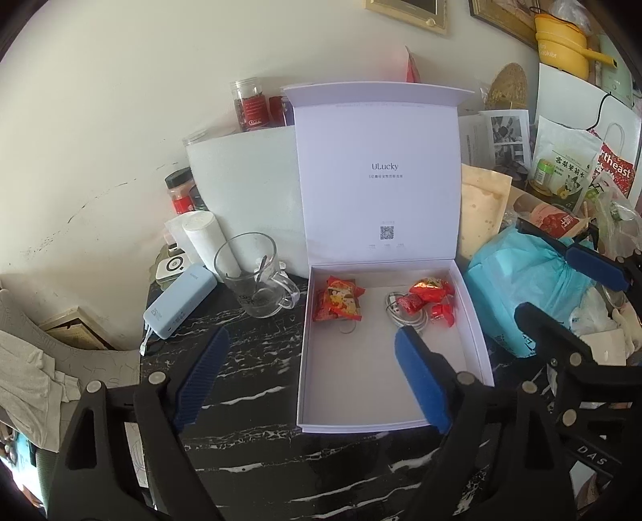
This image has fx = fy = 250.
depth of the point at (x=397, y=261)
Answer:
34.4 cm
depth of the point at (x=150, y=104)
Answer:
33.7 cm
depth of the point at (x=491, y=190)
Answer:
26.7 cm
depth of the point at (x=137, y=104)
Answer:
32.5 cm
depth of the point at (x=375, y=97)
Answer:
25.2 cm
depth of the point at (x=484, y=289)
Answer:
28.3 cm
